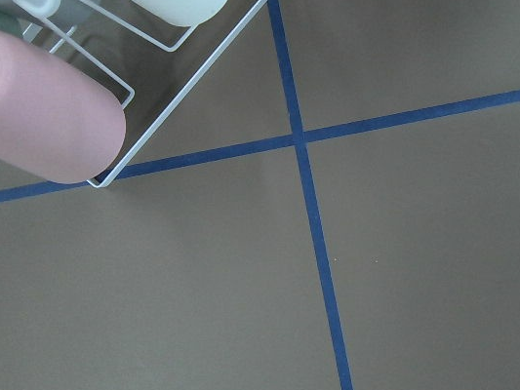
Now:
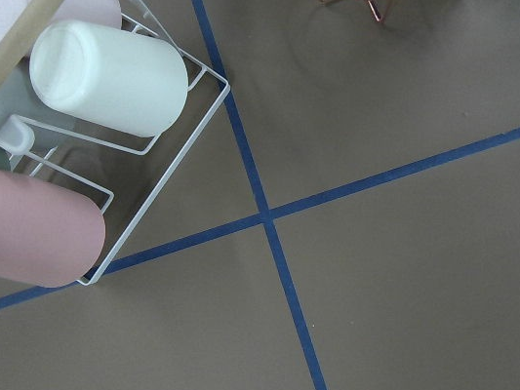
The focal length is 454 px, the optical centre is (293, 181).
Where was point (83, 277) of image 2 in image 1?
[93, 179]
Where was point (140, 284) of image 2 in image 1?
[155, 193]
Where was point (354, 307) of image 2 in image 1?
[380, 246]
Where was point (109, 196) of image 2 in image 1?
[130, 93]
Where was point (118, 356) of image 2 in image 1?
[125, 265]
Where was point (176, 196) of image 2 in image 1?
[202, 103]
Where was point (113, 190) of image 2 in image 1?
[134, 87]
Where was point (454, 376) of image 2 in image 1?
[473, 329]
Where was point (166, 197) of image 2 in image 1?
[191, 103]
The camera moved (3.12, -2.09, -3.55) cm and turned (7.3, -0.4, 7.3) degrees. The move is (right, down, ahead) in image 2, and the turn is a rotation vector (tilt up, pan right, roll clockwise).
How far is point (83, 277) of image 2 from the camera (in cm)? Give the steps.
Same point in image 1: (93, 179)
Lens distortion: small
Corrected for the turn = (93, 179) rotated by (-7.3, 0.4, -7.3) degrees = (100, 262)
Parallax in x = 100 - 83 = 17 px
Pixels from centre = 100 - 293 = -193 px
Depth = (focal length · move right - pixels from centre · move ahead) / parallax = (454 · 3.12 - (-193) · (-3.55)) / 17 = (1416.48 - 685.15) / 17 = 731.33 / 17 = 43.0 cm
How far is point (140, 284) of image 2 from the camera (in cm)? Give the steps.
Same point in image 1: (155, 193)
Lens distortion: small
Corrected for the turn = (155, 193) rotated by (-7.3, 0.4, -7.3) degrees = (163, 269)
Parallax in x = 163 - 140 = 23 px
Pixels from centre = 163 - 293 = -130 px
Depth = (focal length · move right - pixels from centre · move ahead) / parallax = (454 · 3.12 - (-130) · (-3.55)) / 23 = (1416.48 - 461.5) / 23 = 954.98 / 23 = 41.5 cm
